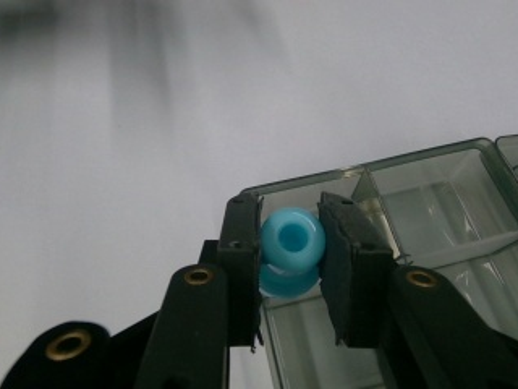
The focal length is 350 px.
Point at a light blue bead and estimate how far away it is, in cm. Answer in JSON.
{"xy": [293, 235], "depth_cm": 8.2}
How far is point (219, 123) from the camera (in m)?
0.238
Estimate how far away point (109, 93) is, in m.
0.255
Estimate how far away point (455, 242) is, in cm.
19.4
